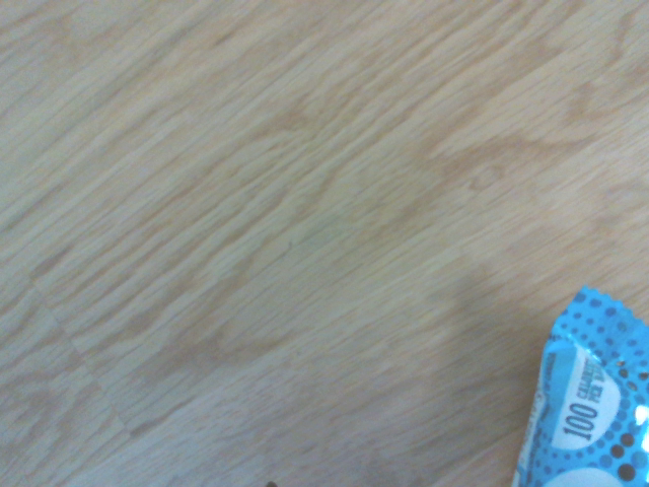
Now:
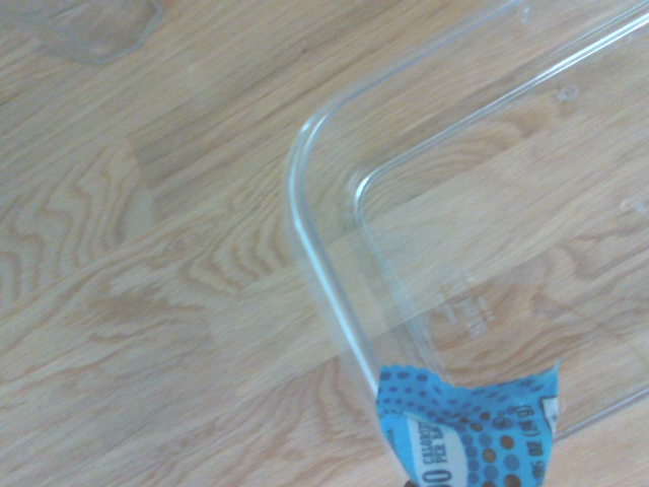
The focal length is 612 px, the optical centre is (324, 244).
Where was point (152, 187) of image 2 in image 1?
out of view
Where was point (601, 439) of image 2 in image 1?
out of view
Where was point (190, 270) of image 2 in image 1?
out of view
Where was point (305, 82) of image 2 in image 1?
out of view
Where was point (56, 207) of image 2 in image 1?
out of view
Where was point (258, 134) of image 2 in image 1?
out of view
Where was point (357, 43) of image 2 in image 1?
out of view
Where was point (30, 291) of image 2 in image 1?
out of view
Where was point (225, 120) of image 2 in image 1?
out of view
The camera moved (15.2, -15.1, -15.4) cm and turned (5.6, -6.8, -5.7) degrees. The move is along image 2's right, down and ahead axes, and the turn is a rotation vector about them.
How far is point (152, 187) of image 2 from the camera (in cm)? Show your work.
Match in image 1: out of view, so can't triangulate
Depth by eye: about 32.1 cm
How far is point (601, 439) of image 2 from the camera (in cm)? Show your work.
Match in image 1: out of view, so can't triangulate
Depth by eye: about 27.9 cm
